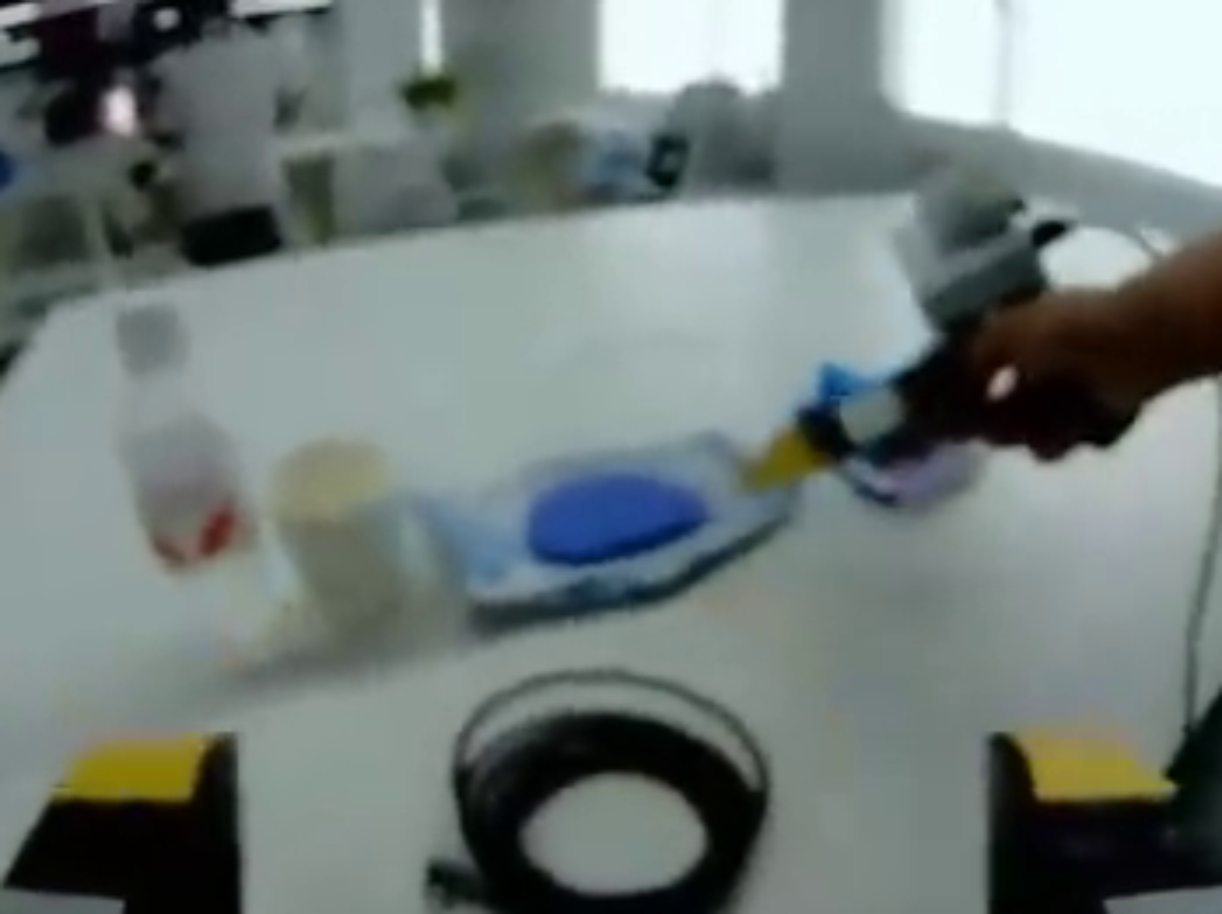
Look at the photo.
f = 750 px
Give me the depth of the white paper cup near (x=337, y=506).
0.309m

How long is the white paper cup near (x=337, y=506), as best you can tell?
0.089m

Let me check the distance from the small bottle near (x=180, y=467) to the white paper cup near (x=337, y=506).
0.072m

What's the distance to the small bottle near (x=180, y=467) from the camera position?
0.272m

